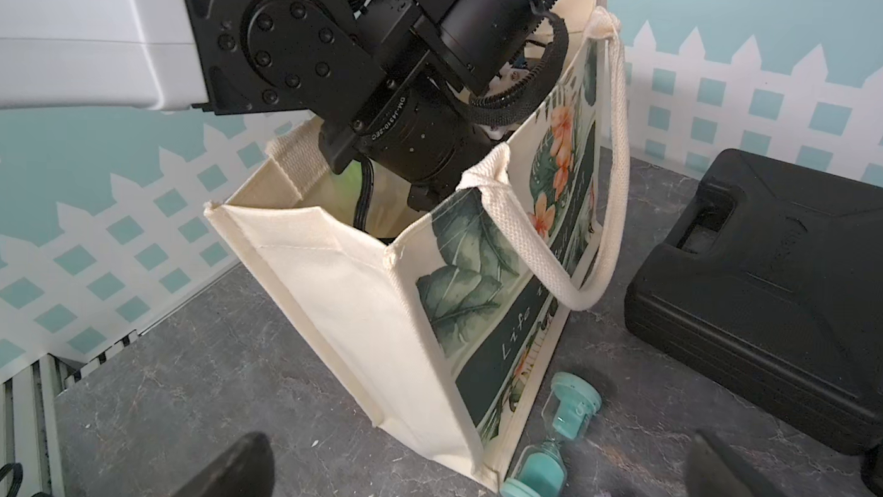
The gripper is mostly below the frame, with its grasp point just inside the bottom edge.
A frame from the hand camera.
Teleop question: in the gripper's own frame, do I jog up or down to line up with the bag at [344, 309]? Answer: down
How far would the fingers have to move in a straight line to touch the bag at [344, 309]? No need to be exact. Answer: 181 millimeters
